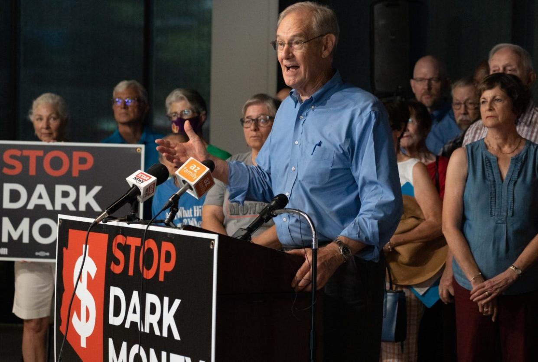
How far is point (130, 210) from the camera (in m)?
4.312
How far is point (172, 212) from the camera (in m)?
4.094
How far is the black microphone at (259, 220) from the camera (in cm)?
411.3
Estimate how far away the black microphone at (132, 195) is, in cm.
421.1
